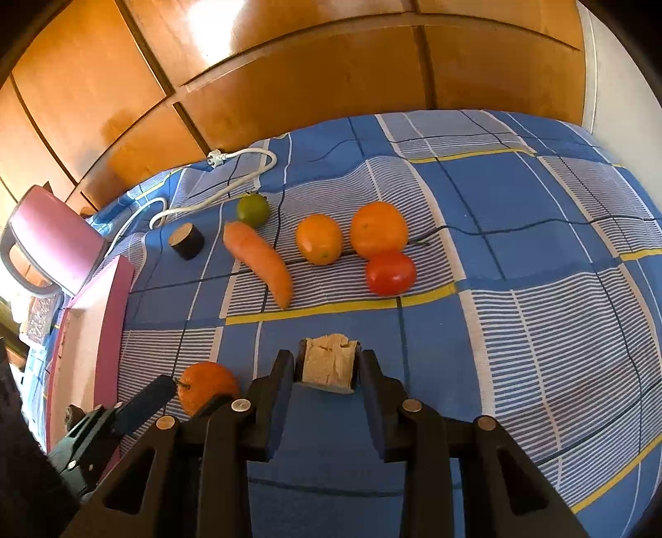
Input: The red tomato located at 390,273: how wide? (in m) Just the number.
Output: 0.031
Input: Planning a pinch grasp: is the yellow-orange citrus located at 319,239 narrower than the 0.08 m finger gap? (yes/no)
Output: yes
Input: What's the z-distance of the red tomato located at 390,273 from the camera? (in m) Just the number.
Output: 0.144
Input: What is the depth value of the orange located at 379,230? (in m) Just the number.
Output: 0.153
Input: Which one is deeper in the image, the tan wafer-like block located at 329,363 or the blue checked bedsheet located at 517,232?
Output: blue checked bedsheet
